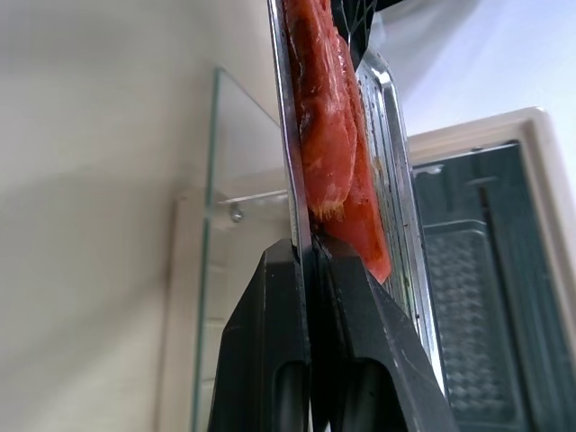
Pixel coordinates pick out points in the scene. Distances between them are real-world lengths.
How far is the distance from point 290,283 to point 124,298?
0.366 ft

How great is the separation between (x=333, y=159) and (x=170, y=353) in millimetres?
125

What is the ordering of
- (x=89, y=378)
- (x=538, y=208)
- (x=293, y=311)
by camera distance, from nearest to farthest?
(x=293, y=311) < (x=89, y=378) < (x=538, y=208)

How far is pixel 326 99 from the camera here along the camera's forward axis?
92 mm

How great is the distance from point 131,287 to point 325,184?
0.357 feet

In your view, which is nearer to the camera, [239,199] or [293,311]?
[293,311]

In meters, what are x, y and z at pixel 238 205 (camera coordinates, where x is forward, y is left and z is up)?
(0.230, 0.029, 0.007)

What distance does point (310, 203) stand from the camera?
0.301 ft

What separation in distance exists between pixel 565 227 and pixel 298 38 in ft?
0.637

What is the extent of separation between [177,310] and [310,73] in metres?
0.130

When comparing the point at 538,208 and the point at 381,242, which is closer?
the point at 381,242

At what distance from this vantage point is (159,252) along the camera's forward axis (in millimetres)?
173

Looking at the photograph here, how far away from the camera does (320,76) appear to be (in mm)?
93

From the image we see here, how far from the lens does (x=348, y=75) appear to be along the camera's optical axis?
0.109m

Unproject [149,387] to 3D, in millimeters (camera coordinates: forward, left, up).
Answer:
(151, 57, -74)

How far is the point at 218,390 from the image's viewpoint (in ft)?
0.186

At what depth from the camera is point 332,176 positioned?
0.297 ft

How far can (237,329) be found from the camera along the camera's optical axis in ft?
0.207

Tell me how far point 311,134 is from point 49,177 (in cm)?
10.6

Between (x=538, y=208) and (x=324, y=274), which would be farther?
(x=538, y=208)

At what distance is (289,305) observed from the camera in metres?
0.063

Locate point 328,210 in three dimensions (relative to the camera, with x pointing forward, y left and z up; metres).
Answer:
(0.095, -0.012, 0.002)

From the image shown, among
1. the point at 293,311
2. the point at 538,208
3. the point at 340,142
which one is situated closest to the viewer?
the point at 293,311
